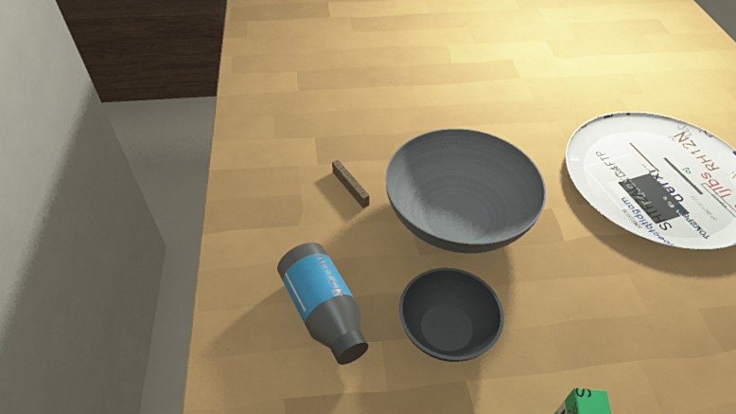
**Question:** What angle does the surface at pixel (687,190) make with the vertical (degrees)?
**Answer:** About 90°.

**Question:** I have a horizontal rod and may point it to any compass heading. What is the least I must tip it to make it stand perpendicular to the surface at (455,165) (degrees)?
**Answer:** About 45°.

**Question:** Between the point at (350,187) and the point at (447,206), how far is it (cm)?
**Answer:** About 11 cm.

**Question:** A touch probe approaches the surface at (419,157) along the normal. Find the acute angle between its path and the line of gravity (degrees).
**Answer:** About 58°.

